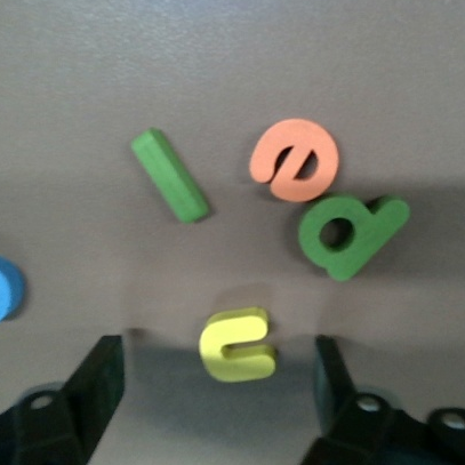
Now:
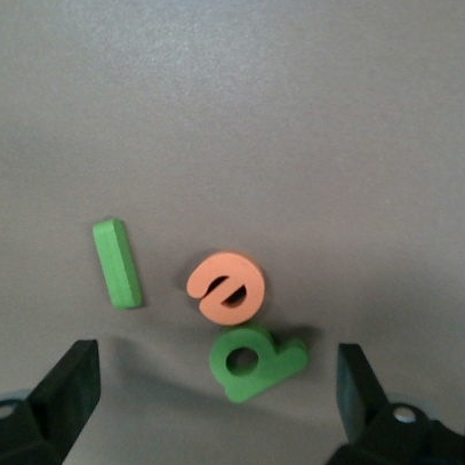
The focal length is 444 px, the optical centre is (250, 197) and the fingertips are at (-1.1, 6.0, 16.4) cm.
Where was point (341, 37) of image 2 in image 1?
out of view
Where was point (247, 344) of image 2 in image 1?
[336, 215]
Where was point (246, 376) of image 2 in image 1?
[346, 249]
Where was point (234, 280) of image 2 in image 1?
[300, 148]
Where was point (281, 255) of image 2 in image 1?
[342, 109]
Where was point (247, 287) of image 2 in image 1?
[316, 151]
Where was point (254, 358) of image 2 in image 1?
[348, 227]
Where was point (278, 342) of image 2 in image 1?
[370, 202]
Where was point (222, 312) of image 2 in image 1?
[297, 188]
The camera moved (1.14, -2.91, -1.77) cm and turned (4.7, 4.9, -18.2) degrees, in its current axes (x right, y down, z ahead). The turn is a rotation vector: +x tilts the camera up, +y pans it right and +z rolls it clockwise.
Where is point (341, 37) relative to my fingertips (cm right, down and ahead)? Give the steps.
Same point in image 1: out of view, so can't triangulate
Depth by eye ≈ 15.5 cm
Right of the camera = (x − centre x) × depth ÷ focal length = (341 − 250) × 15.5 ÷ 444 = 3.2 cm
Down from the camera = (y − centre y) × depth ÷ focal length = (37 − 197) × 15.5 ÷ 444 = -5.6 cm
Offset = (right, down, depth) − fingertips = (3.2, -5.6, 15.5) − (-1.1, 6.0, 16.4) = (4.3, -11.6, -0.9) cm
Would closing now pinch that exact spot? no
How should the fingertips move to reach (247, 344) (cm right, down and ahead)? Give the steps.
Same point in image 1: (336, 215)
Lens distortion: small
With the camera's turn undone = (336, 215) rotated by (-4.7, -4.9, 18.2) degrees = (283, 271)
Shift in y = 271 − 344 = -73 px
Pixels from centre = 271 − 197 = 74 px
Depth = (focal length × move down − pixels from centre × move ahead) ÷ shift = (444 × (-2.91) − 74 × (-1.77)) ÷ (-73) = (-1292.04 − (-130.98)) ÷ (-73) = -1161.06 ÷ (-73) = 15.9 cm
Right of the camera = (x − centre x) × depth ÷ focal length = (247 − 250) × 15.9 ÷ 444 = -0.1 cm
Down from the camera = (y − centre y) × depth ÷ focal length = (344 − 197) × 15.9 ÷ 444 = 5.3 cm
Offset = (right, down, depth) − fingertips = (-0.1, 5.3, 15.9) − (-1.1, 6.0, 16.4) = (1.0, -0.7, -0.5) cm
Would closing now pinch that exact spot? yes
